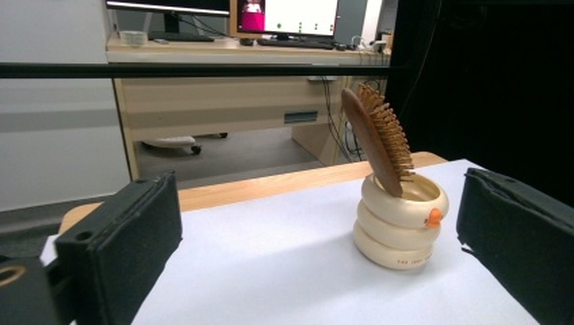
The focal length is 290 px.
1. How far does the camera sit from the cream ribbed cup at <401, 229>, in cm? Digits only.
33.6
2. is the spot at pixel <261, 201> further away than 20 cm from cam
Yes.
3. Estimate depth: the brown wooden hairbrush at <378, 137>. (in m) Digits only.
0.283
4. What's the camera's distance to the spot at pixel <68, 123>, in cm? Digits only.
119.4
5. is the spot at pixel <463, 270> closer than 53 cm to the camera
Yes.
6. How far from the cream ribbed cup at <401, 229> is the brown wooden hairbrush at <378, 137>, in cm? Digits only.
12.2
